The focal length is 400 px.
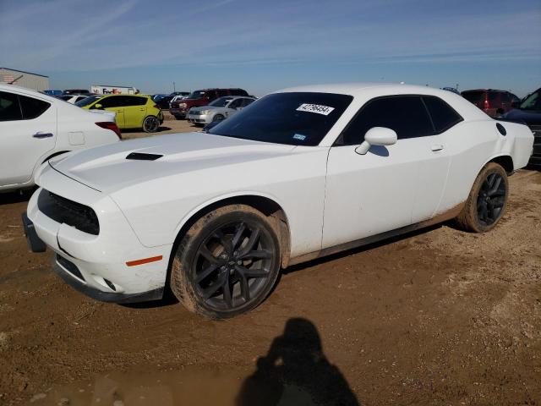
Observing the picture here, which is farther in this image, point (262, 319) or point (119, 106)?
point (119, 106)

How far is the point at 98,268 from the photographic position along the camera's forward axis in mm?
2264

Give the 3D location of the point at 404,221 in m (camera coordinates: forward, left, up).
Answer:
(3.54, -1.19, -0.16)

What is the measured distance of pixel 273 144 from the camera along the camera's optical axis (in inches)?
121

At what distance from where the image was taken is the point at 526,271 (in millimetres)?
3592

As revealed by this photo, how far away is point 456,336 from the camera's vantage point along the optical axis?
2.63 m

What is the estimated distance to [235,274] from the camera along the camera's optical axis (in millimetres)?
2734

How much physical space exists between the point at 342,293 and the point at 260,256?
83 centimetres

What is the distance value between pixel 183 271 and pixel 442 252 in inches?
108

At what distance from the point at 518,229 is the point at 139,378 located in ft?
14.6

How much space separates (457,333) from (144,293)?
2.05m

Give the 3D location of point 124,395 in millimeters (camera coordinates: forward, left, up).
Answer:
(2066, 756, -997)

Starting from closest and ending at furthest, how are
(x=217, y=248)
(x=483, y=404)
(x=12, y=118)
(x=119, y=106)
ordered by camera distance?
(x=483, y=404)
(x=217, y=248)
(x=12, y=118)
(x=119, y=106)

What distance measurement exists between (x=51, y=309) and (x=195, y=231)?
131 cm

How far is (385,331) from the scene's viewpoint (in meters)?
2.68

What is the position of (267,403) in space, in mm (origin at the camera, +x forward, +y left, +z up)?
(2035, 15, -1025)

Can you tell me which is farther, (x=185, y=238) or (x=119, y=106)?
(x=119, y=106)

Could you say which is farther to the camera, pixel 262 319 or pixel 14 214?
pixel 14 214

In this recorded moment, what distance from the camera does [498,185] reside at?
4414 millimetres

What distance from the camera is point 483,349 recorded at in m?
2.49

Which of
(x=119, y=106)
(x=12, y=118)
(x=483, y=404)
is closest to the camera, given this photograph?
(x=483, y=404)

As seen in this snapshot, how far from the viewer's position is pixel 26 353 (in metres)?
2.36

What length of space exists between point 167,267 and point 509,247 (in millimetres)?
3556
